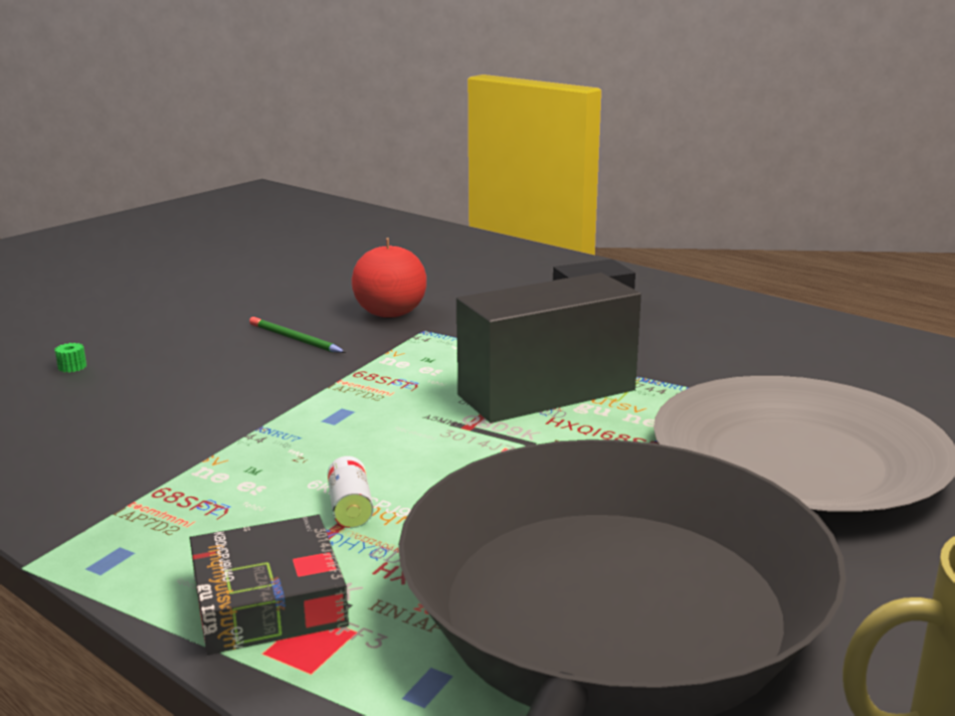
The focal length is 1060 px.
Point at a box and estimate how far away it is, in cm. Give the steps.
Location: (268, 584)
Edge pixels: (197, 596), (340, 571)
Size in pixels = sqrt((340 - 197)^2 + (596 - 571)^2) = 145 px
Physical size: about 7.7 cm
Depth = focal length * physical size / size in pixels = 1060 * 7.7 / 145 = 56.3 cm
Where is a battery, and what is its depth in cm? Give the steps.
Location: (349, 492)
Edge pixels: (330, 496), (368, 488)
Size in pixels = sqrt((368 - 330)^2 + (496 - 488)^2) = 39 px
Physical size: about 2.5 cm
Depth = focal length * physical size / size in pixels = 1060 * 2.5 / 39 = 67.9 cm
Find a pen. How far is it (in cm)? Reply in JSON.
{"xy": [294, 335], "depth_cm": 97.0}
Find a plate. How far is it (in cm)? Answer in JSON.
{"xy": [814, 440], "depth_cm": 77.9}
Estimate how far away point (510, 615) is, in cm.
58.8
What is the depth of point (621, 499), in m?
0.684
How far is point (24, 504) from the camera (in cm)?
70.8
